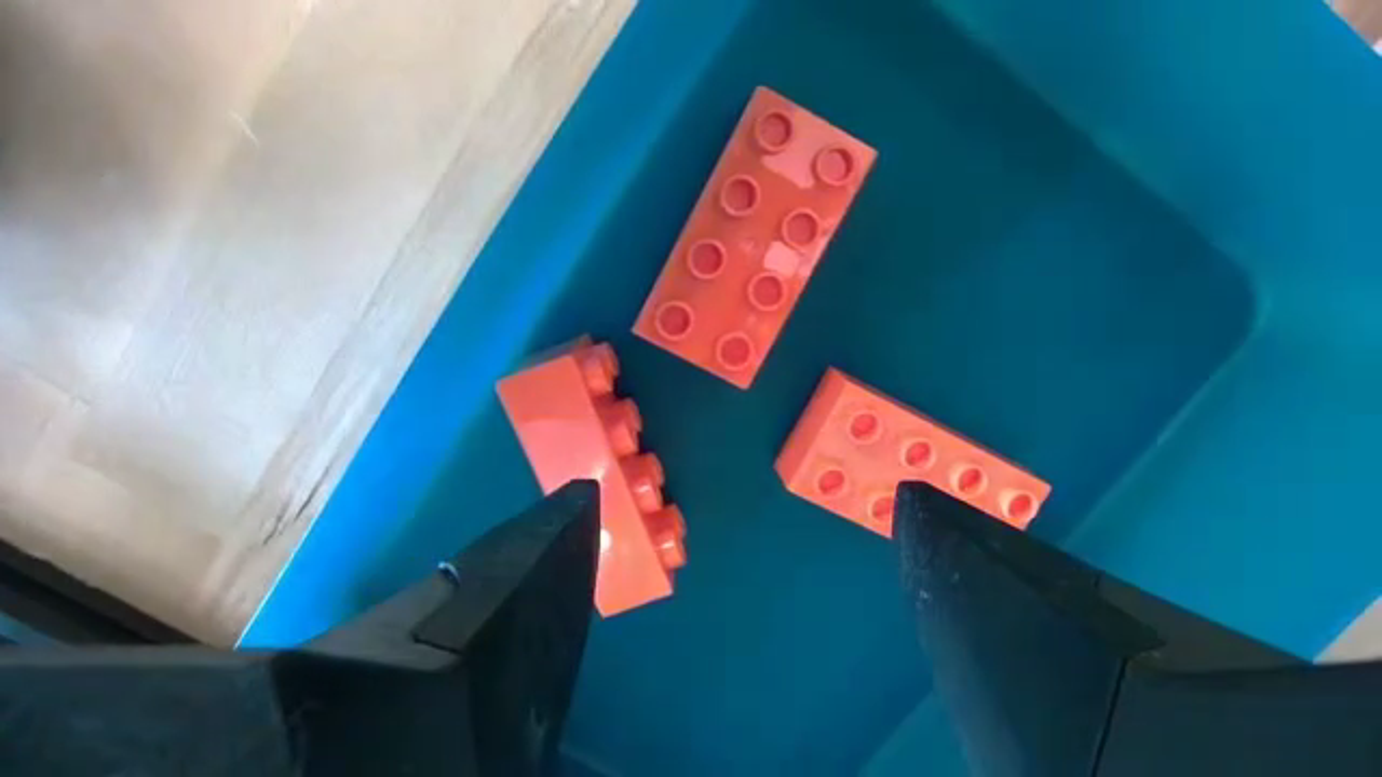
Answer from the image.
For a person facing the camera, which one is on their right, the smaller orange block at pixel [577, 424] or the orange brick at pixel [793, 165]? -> the smaller orange block
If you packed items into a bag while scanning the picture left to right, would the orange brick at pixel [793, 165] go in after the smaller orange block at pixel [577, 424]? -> yes
